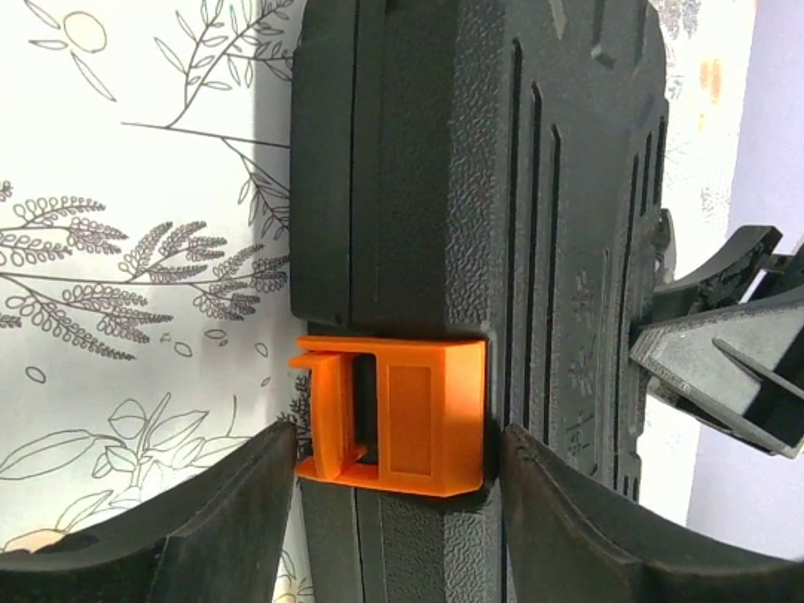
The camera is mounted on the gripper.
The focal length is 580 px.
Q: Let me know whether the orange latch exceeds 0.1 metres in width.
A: no
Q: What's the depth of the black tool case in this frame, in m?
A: 0.123
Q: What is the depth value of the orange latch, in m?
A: 0.131
